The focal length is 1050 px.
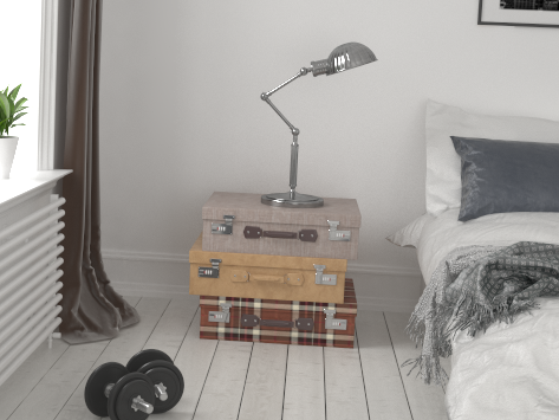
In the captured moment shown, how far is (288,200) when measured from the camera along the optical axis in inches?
173

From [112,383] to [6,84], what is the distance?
55.3 inches

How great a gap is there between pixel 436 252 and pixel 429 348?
679 millimetres

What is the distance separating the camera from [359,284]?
503cm

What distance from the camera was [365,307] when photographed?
5029mm

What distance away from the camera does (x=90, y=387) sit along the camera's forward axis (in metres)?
3.33

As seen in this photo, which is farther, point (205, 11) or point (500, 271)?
point (205, 11)

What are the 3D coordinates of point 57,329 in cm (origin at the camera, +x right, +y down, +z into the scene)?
(-93, 50, 439)

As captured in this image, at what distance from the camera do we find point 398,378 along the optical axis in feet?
13.1

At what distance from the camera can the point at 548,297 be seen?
3087 mm

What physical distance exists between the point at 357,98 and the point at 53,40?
4.89 ft

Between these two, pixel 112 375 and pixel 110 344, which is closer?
pixel 112 375

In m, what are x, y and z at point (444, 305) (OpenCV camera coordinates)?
(0.52, 0.30, 3.35)

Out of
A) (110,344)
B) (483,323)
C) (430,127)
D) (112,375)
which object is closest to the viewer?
(483,323)

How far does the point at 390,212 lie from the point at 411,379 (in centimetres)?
117

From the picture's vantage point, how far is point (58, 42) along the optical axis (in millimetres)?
4247

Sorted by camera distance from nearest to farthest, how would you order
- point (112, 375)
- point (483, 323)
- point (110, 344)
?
point (483, 323) < point (112, 375) < point (110, 344)

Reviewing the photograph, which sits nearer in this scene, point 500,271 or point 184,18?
point 500,271

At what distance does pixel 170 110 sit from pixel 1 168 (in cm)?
125

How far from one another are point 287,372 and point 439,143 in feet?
4.26

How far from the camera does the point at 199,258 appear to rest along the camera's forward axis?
4315 mm

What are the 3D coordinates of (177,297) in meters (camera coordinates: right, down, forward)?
(-0.49, 0.42, 5.05)

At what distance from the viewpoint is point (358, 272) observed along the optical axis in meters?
5.01
